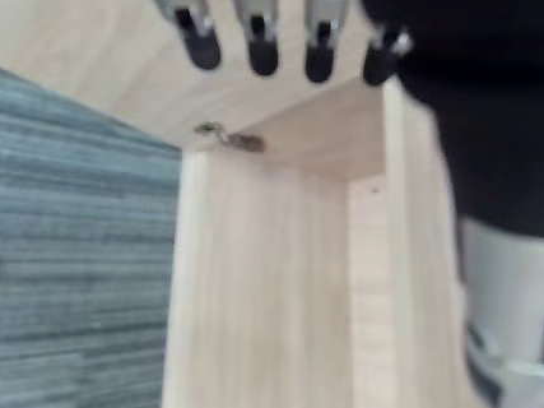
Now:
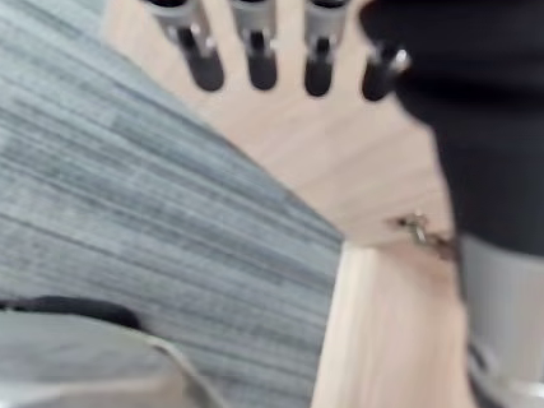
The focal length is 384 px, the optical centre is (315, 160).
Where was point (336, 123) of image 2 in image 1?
[94, 56]
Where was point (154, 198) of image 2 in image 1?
out of view
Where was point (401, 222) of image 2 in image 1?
[206, 128]
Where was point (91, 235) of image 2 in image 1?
out of view
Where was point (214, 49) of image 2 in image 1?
moved
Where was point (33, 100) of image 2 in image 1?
out of view
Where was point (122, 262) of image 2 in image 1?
out of view
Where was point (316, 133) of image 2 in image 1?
[85, 65]
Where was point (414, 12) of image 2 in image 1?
on the gripper
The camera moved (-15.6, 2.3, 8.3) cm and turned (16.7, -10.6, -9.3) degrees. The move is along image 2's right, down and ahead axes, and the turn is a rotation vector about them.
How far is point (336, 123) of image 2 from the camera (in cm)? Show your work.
Match in image 1: (94, 56)
Lens distortion: small
Without the rotation = (94, 56) rotated by (-16.7, 10.6, 9.3) degrees = (196, 149)
Parallax in x = 196 - 336 = -140 px
Pixels from centre = 196 - 315 = -119 px
Depth = (focal length · move right - pixels from centre · move ahead) / parallax = (384 · (-15.6) - (-119) · 8.3) / (-140) = (-5990.4 - (-987.7)) / (-140) = -5002.7 / (-140) = 35.7 cm
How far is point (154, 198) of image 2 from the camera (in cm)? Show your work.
Match in image 1: out of view, so can't triangulate
Depth ≈ 45.8 cm
